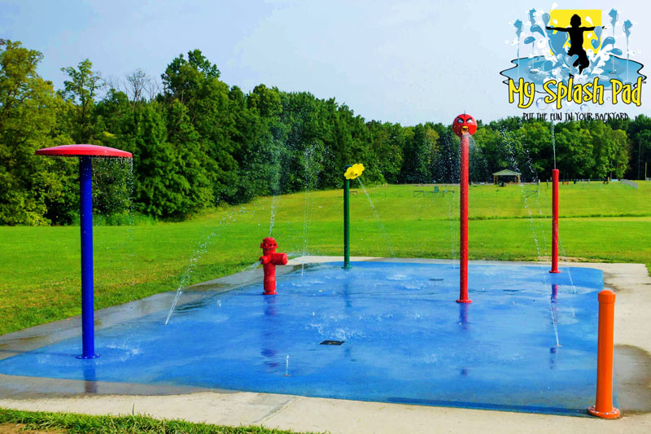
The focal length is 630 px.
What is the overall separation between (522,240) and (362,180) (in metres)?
44.6

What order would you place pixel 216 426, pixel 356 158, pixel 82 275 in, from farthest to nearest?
pixel 356 158, pixel 82 275, pixel 216 426

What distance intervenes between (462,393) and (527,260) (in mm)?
9730

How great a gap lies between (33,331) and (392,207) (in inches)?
1536

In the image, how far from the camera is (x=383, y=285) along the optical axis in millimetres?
10383

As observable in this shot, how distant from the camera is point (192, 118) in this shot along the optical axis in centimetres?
5253

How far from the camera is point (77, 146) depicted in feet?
19.0

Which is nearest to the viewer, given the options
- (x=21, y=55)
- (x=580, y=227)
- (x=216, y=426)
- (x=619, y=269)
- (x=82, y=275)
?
(x=216, y=426)

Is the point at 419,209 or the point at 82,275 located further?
the point at 419,209

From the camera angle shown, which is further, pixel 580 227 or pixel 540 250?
pixel 580 227

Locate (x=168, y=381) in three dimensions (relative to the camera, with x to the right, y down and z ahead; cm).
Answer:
(-131, 138, 530)

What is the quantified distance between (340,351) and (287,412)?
1836mm

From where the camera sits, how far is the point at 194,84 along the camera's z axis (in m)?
53.3

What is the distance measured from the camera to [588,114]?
7106 cm

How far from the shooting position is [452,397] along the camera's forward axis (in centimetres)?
476

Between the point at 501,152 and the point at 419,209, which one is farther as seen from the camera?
the point at 501,152

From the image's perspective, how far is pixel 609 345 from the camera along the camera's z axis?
14.1 feet

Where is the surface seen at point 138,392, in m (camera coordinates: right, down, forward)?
(-1.47, 1.39, 4.98)

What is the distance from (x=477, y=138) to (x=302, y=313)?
66571 mm

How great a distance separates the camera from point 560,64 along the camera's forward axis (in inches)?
1123

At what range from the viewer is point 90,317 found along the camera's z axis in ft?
20.0

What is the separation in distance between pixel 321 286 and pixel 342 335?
3504 millimetres

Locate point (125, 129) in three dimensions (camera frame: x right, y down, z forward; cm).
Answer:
(-1372, -604, 4334)
